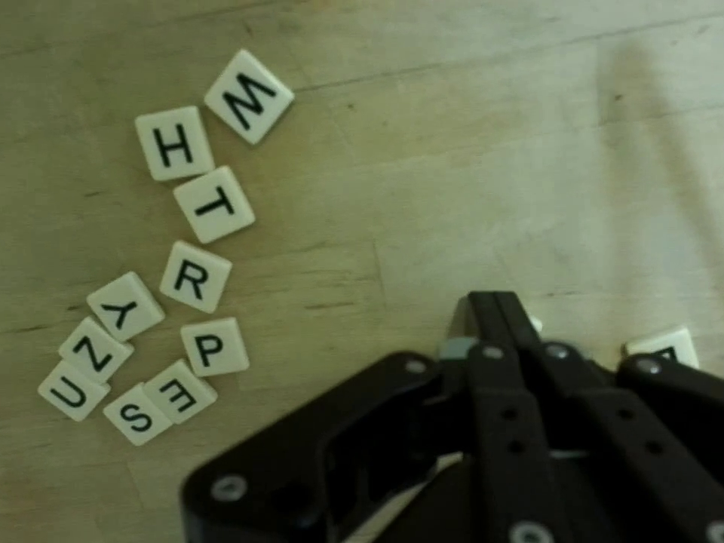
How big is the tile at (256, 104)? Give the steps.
Actual size ≈ 1.9 cm
Opposite edges: (221, 74), (276, 121)
Size in pixels = sqrt((276 - 221)^2 + (121 - 74)^2) = 72 px
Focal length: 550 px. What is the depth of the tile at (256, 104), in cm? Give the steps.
Distance from the camera = focal length * actual size / size in pixels = 550 * 1.9 / 72 = 14.5 cm
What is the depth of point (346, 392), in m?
0.111
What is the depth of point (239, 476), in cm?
8.8
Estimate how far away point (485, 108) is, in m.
0.155
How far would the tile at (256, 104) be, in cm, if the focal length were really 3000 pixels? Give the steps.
Distance from the camera = focal length * actual size / size in pixels = 3000 * 1.9 / 72 = 79.2 cm
